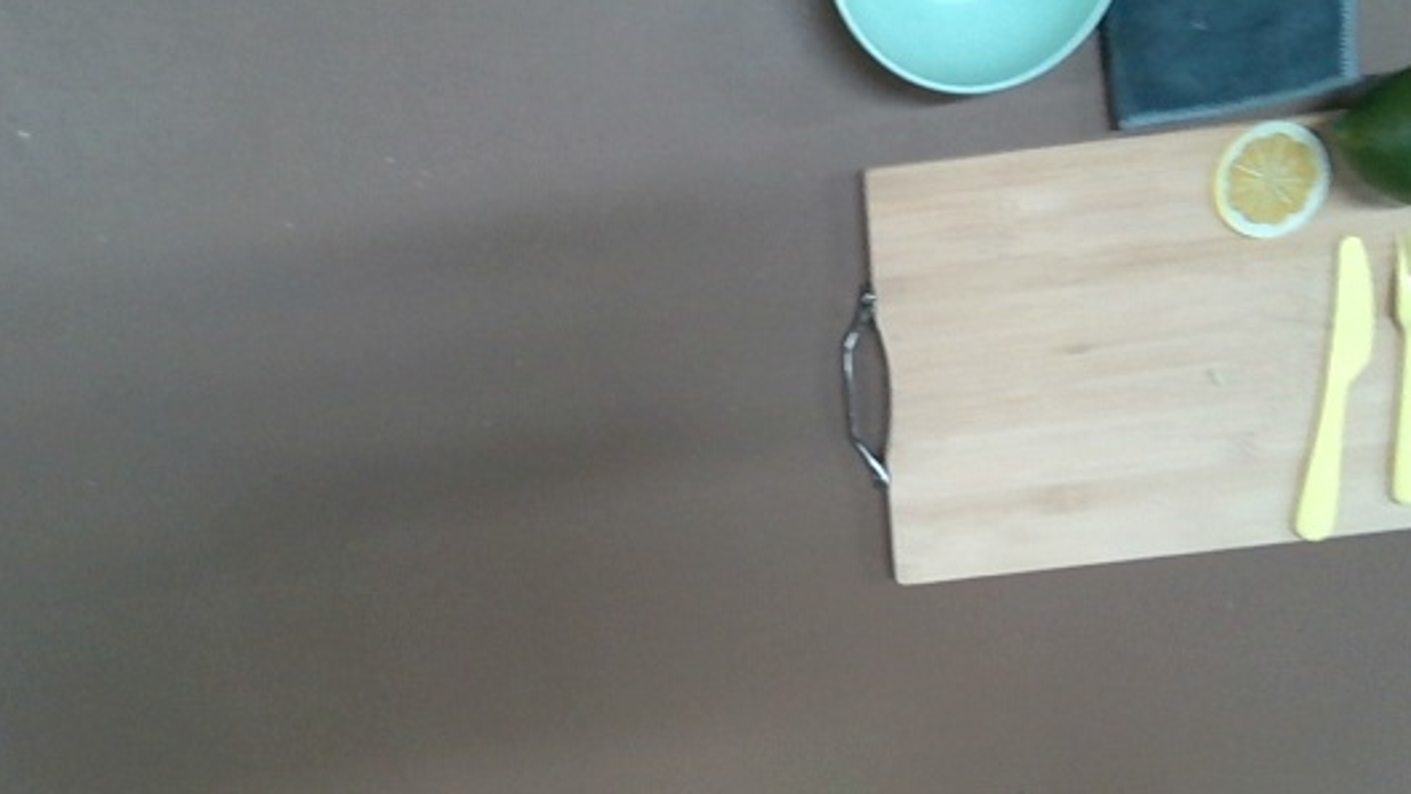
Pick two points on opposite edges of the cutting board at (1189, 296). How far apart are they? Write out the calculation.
Actual size ≈ 23.7 cm
Endpoints: (1172, 133), (1216, 549)
Apparent size = √((1216 - 1172)² + (549 - 133)²) = 418 px
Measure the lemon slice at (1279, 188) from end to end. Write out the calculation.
Actual size ≈ 5.7 cm
Endpoints: (1233, 142), (1309, 217)
Apparent size = √((1309 - 1233)² + (217 - 142)²) = 107 px
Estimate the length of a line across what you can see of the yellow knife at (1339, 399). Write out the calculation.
Actual size ≈ 16.6 cm
Endpoints: (1316, 540), (1364, 248)
Apparent size = √((1364 - 1316)² + (540 - 248)²) = 296 px
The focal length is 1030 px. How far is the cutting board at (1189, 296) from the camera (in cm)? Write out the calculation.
Depth = focal length · actual size / apparent size = 1030 · 23.7 / 418 = 58.4 cm
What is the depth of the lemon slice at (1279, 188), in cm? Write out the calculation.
Depth = focal length · actual size / apparent size = 1030 · 5.7 / 107 = 54.9 cm
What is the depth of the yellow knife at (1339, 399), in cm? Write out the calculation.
Depth = focal length · actual size / apparent size = 1030 · 16.6 / 296 = 57.8 cm
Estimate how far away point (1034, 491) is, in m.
0.58
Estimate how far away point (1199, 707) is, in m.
0.64
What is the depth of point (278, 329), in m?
0.55
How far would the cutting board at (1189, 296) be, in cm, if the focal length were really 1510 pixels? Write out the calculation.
Depth = focal length · actual size / apparent size = 1510 · 23.7 / 418 = 85.6 cm
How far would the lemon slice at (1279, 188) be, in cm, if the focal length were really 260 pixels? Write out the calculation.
Depth = focal length · actual size / apparent size = 260 · 5.7 / 107 = 13.9 cm
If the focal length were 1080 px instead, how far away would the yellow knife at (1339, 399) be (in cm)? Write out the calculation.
Depth = focal length · actual size / apparent size = 1080 · 16.6 / 296 = 60.6 cm
